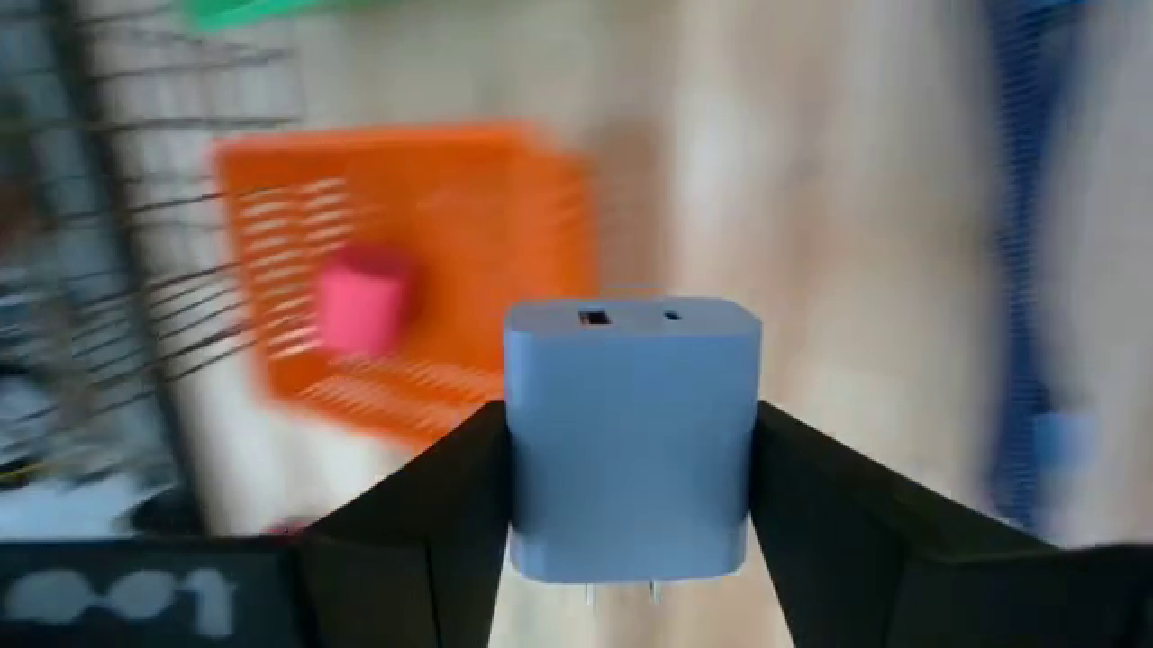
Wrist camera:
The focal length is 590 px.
Does moving the blue-grey charger block at column 631, row 371 to where the pink plug charger is mean moving it farther from the camera or closer to the camera? farther
Find the orange slotted bin at column 458, row 195 in the image. Is the blue-grey charger block at column 631, row 371 to the right or left of it? right
So the gripper opens to 5.7 centimetres. Is the pink plug charger narrow enough for it? yes
Judging by the image, which way, down or up, should the blue-grey charger block at column 631, row 371 go to reach the orange slotted bin at column 458, row 195? up
